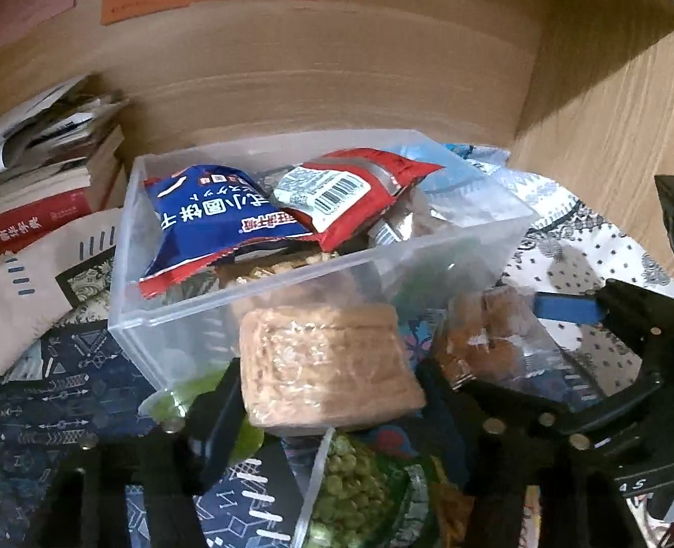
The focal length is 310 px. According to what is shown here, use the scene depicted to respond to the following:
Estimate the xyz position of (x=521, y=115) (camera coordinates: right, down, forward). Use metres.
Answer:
(0.273, -0.237, 0.358)

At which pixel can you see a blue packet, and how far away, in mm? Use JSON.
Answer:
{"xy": [214, 215], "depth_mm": 143}

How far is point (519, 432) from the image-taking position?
0.210 ft

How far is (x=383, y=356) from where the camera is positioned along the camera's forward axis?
94 mm

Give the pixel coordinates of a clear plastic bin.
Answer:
[285,306]

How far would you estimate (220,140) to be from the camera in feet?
0.934

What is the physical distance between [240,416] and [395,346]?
5.5cm

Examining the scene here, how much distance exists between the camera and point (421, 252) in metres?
0.143

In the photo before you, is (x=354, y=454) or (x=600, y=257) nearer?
(x=354, y=454)

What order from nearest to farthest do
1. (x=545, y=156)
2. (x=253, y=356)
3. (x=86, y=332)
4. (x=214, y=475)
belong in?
1. (x=214, y=475)
2. (x=253, y=356)
3. (x=86, y=332)
4. (x=545, y=156)

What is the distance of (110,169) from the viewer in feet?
0.681

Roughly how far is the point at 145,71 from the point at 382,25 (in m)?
0.238

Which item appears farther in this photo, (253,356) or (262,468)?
(262,468)

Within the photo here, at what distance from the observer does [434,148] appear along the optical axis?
0.857 ft

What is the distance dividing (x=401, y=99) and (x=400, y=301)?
26.0 cm

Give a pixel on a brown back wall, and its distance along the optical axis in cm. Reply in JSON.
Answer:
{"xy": [335, 73], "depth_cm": 27.2}

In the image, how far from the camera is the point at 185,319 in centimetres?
10.1

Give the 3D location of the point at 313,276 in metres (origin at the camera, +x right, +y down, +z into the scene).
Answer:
(-0.009, 0.001, 0.120)

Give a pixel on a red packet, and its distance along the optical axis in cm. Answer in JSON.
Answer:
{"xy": [350, 195], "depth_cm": 16.8}

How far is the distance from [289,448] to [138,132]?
307 mm

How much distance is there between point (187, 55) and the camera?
210mm
